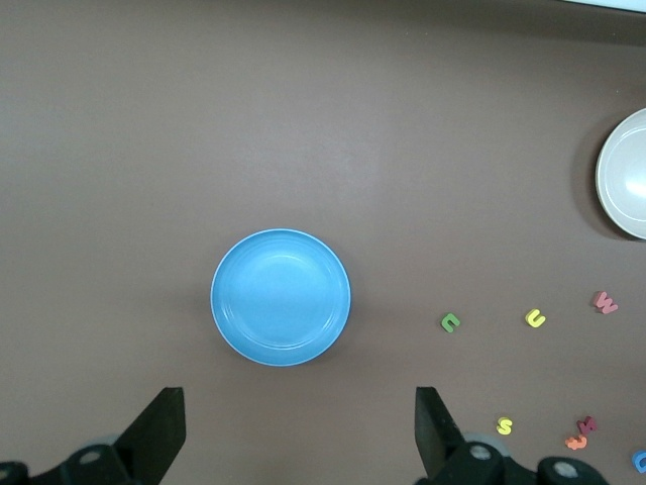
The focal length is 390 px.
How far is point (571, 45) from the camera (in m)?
0.571
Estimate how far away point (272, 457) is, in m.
0.596
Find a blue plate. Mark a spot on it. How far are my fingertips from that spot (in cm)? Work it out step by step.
Where the fingertips would meet: pixel (301, 395), depth ≈ 16.4 cm
Blue plate: pixel (281, 285), depth ≈ 57.3 cm
Ahead = object depth - fingertip depth = 57.3 - 16.4 = 40.9 cm
Right of the fingertips ≈ -5.5 cm
Down from the fingertips ≈ -0.6 cm
Straight-line distance = sqrt(ahead^2 + right^2 + down^2) = sqrt(40.9^2 + (-5.5)^2 + (-0.6)^2) = 41.3 cm
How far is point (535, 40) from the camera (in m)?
0.568
